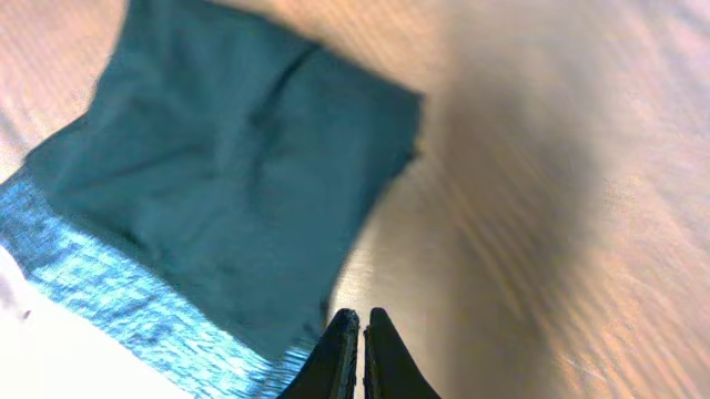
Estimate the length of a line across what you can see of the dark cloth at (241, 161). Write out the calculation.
Real size ≈ 19.7 cm
Edge pixels: (106, 71), (355, 236)
Size in pixels = √((355 − 106)² + (236 − 71)²) = 299 px
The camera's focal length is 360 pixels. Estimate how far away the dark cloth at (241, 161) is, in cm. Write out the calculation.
Distance from the camera = focal length × real size ÷ size in pixels = 360 × 19.7 ÷ 299 = 23.7 cm
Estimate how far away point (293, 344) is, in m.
0.223
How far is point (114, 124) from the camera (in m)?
0.231
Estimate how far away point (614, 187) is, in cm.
25.9
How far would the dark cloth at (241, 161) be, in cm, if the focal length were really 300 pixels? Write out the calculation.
Distance from the camera = focal length × real size ÷ size in pixels = 300 × 19.7 ÷ 299 = 19.8 cm
